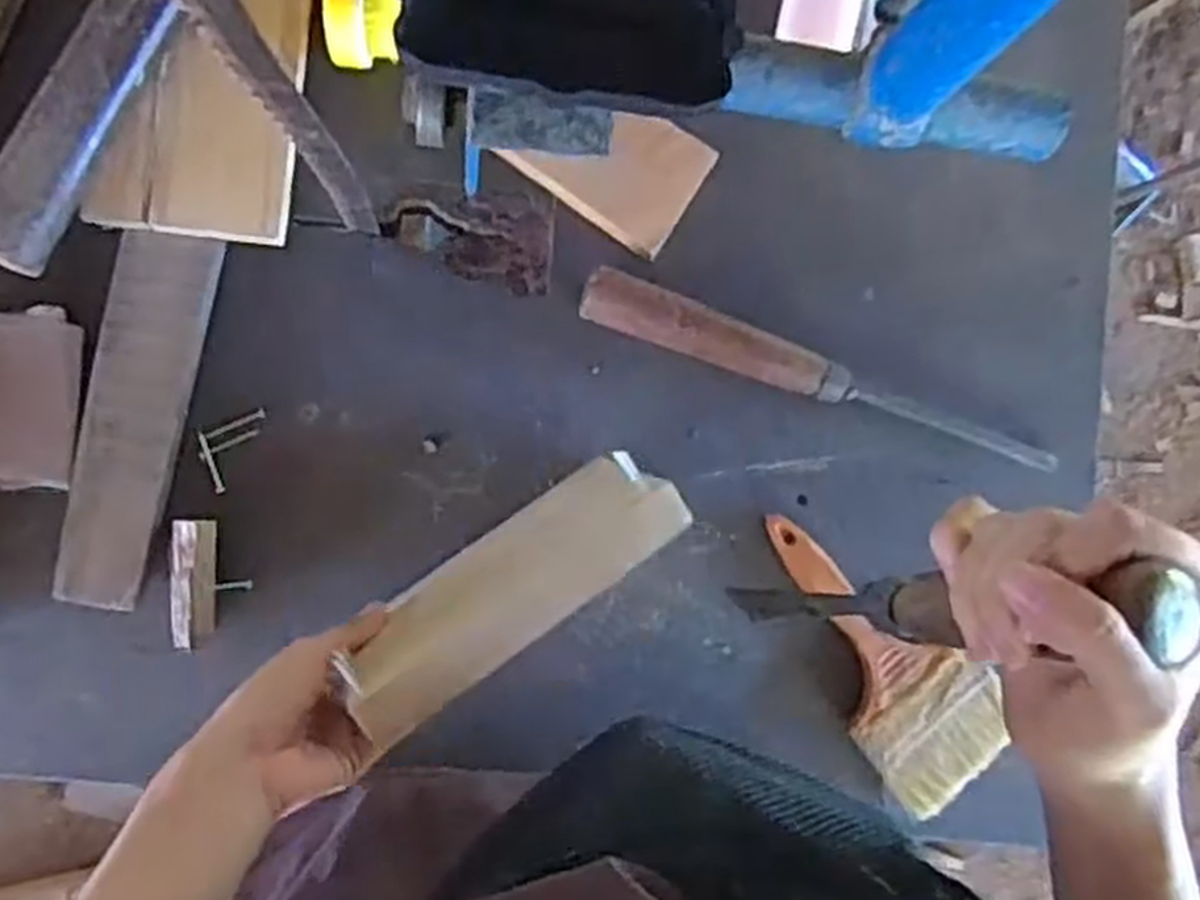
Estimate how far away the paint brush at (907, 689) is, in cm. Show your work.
Edges: (767, 514), (948, 806)
Real size across the line of sight ≈ 20.0 cm
Size in pixels = √((948 − 767)² + (806 − 514)²) = 344 px
Focal length ≈ 1050 px
Depth = focal length × real size ÷ size in pixels = 1050 × 20.0 ÷ 344 = 61.0 cm
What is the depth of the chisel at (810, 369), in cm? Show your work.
Edges: (582, 289), (1055, 468)
Real size across the line of sight ≈ 29.7 cm
Size in pixels = √((1055 − 582)² + (468 − 289)²) = 506 px
Depth = focal length × real size ÷ size in pixels = 1050 × 29.7 ÷ 506 = 61.6 cm
